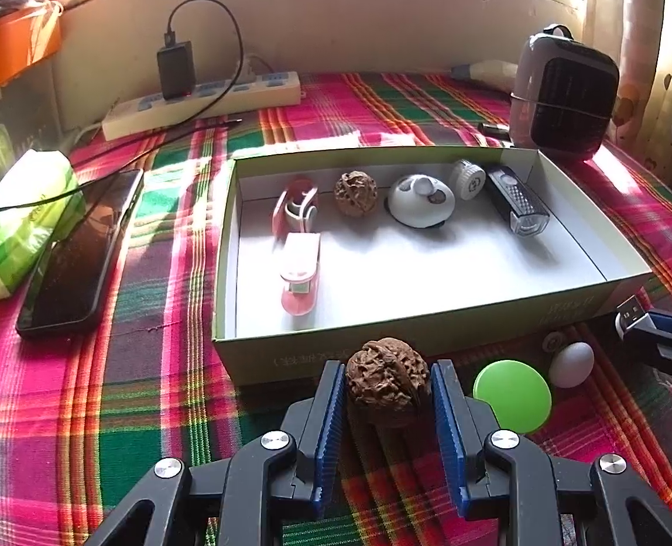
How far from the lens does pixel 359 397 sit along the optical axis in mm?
107

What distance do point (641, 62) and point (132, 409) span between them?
2.185ft

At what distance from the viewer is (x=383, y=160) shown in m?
0.24

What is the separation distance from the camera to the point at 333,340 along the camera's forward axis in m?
0.14

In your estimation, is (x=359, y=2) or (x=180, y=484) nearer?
(x=180, y=484)

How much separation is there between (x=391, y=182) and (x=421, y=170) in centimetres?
2.4

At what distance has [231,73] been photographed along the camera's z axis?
45.6 cm

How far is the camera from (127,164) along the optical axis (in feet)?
0.91

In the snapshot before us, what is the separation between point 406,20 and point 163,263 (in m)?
0.50

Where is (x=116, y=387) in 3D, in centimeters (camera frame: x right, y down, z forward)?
(-11.3, 5.6, 15.2)

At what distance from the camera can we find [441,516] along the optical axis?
0.11 metres

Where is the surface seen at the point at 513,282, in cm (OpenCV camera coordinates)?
(10.5, 0.6, 19.6)

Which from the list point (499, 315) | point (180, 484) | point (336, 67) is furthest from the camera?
point (336, 67)

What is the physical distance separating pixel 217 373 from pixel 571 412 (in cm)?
17.1

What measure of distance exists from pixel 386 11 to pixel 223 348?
533 millimetres

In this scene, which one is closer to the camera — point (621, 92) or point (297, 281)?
point (297, 281)

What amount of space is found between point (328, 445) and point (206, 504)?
0.03 metres

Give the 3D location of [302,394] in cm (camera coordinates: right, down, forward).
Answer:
(-1.6, 5.3, 15.3)

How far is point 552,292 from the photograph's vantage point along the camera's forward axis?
0.14 meters

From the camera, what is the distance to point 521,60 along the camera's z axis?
0.883 ft

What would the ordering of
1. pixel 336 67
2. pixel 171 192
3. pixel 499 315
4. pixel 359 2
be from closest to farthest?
pixel 499 315
pixel 171 192
pixel 359 2
pixel 336 67

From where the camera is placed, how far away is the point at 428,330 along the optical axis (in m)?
0.14

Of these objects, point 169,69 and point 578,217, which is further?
point 169,69
